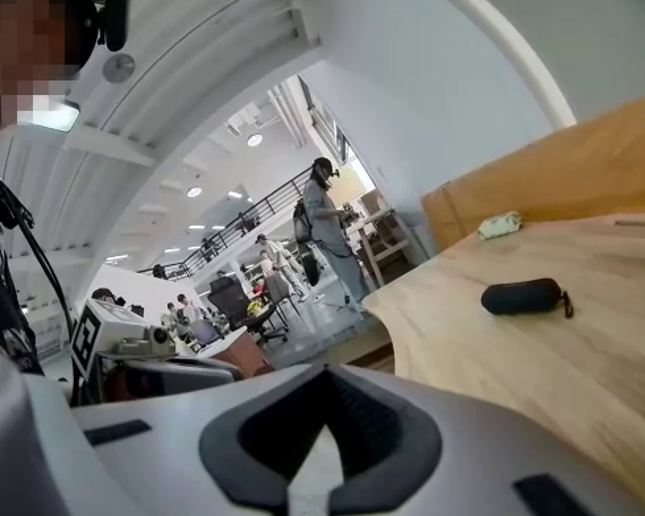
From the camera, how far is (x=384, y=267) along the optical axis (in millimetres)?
2773

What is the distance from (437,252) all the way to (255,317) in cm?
210.3

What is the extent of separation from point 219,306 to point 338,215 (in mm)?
1897

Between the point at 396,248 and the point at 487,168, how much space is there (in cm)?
105.2

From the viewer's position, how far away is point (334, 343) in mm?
1760

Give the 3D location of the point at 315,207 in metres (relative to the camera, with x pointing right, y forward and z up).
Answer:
(-0.061, 1.802, 0.462)

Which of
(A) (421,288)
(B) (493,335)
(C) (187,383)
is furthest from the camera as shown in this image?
(A) (421,288)

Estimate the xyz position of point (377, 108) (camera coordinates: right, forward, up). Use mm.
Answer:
(449, 1395, 1229)

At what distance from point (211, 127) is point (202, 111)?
182 millimetres

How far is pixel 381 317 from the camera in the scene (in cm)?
63.9

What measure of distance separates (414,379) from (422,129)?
1347mm

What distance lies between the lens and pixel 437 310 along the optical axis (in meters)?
0.485

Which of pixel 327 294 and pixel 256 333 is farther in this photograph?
pixel 327 294

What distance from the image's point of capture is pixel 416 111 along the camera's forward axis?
0.997 m

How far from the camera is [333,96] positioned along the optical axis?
211.7 centimetres

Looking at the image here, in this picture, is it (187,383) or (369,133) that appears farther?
(369,133)

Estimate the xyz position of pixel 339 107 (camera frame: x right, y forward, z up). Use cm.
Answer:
(20.8, 215.5, 187.7)

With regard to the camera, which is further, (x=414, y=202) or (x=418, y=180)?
(x=414, y=202)

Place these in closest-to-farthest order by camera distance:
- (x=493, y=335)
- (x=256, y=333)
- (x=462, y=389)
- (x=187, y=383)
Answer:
(x=187, y=383)
(x=462, y=389)
(x=493, y=335)
(x=256, y=333)

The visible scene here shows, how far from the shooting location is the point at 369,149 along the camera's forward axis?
2122 mm

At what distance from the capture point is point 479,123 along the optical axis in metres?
0.630

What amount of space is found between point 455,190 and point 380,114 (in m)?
0.941

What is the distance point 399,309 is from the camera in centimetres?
62.0
